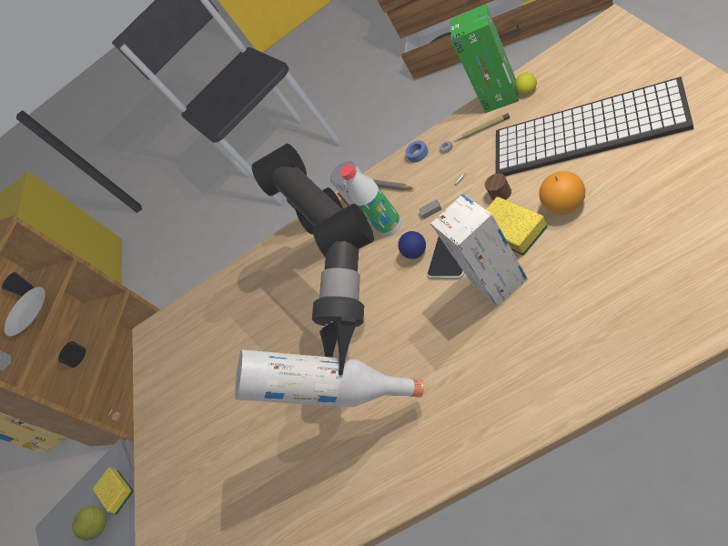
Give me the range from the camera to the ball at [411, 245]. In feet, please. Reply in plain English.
About 3.8 feet from the camera.
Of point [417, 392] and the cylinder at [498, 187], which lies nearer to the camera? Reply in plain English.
Point [417, 392] sits closer.
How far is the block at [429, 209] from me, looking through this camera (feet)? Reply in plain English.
Its depth is about 4.0 feet.
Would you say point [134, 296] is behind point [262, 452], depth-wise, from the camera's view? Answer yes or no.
Yes
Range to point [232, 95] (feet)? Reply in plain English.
That's 8.0 feet.
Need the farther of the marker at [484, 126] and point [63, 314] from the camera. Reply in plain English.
My answer is point [63, 314].
